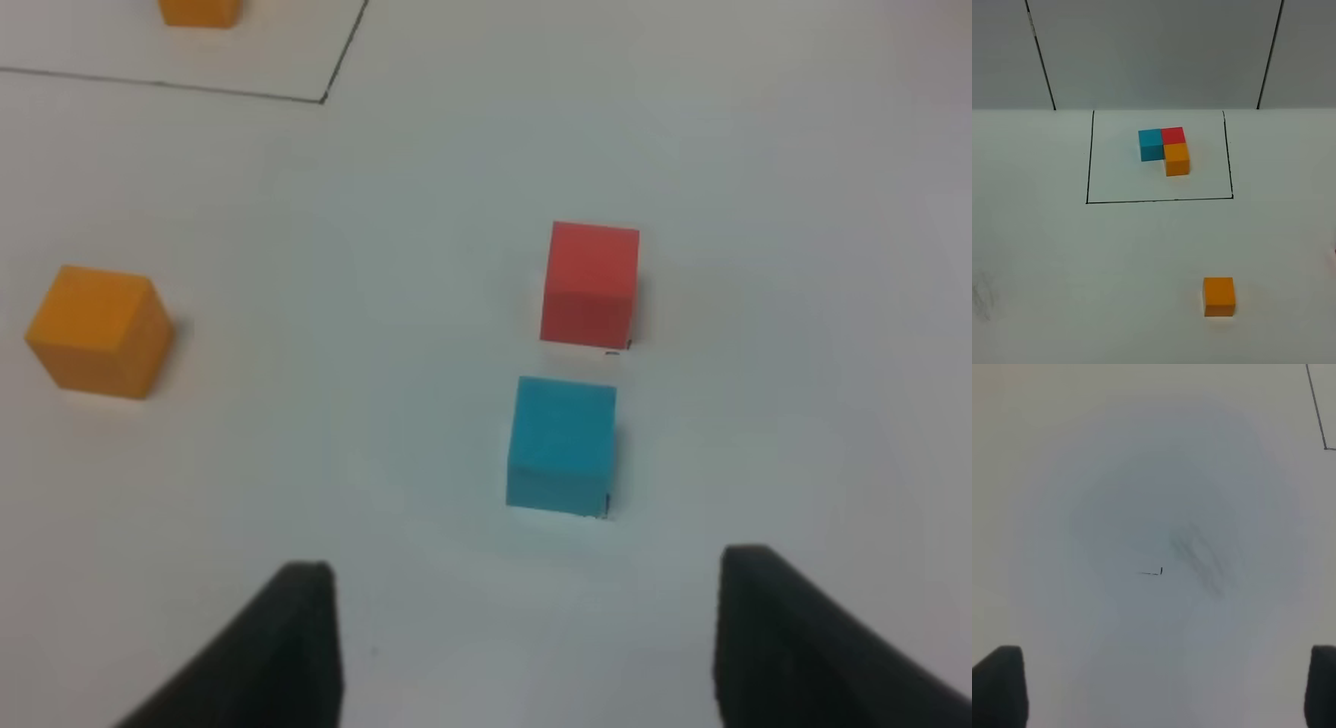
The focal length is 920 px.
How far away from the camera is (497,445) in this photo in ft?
1.347

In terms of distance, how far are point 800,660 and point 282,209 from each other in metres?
0.421

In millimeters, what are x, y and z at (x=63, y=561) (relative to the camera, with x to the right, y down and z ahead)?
(-172, 80, 378)

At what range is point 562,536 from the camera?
0.388m

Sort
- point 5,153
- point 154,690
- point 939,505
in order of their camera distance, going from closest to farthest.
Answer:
point 154,690
point 939,505
point 5,153

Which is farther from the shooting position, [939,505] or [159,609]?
[939,505]

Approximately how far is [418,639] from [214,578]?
0.869ft

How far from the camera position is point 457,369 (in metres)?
0.433

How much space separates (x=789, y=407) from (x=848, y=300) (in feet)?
0.247

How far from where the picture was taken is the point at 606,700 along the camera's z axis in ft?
1.151

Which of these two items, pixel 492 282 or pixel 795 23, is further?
pixel 795 23

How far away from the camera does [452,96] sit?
0.542m

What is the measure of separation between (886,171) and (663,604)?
29.0 centimetres

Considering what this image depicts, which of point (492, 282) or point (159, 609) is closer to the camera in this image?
point (159, 609)

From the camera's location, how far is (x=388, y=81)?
21.58 inches

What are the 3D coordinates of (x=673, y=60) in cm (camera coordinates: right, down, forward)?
(11.2, -18.6, 56.6)

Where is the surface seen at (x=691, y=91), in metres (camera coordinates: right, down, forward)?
(0.119, -0.162, 0.549)

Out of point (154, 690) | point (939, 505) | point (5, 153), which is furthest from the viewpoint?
point (5, 153)

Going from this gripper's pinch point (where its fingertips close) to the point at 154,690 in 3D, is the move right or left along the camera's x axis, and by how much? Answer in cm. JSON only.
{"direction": "left", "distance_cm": 3.5}

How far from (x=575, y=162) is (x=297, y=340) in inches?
7.32

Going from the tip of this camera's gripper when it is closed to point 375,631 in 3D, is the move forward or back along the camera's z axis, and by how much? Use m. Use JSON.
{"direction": "forward", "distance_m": 0.244}

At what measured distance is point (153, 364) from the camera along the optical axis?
42.5cm

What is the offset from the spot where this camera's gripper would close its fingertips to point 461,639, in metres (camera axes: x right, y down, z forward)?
(-0.014, 0.077, 0.242)

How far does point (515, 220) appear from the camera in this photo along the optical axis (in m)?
0.488

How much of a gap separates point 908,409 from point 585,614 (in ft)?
0.598

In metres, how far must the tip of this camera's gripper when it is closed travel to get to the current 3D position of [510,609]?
0.259

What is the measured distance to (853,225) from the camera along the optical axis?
0.491 meters
